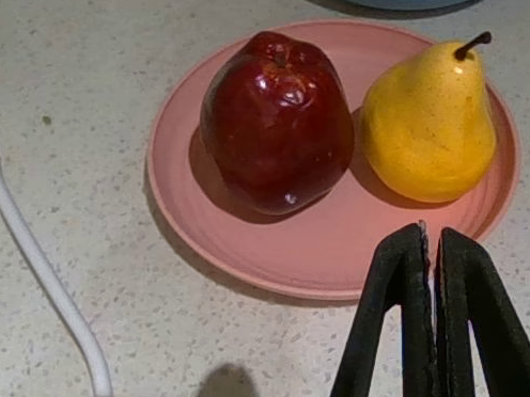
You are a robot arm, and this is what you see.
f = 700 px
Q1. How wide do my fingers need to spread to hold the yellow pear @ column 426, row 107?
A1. 6 centimeters or so.

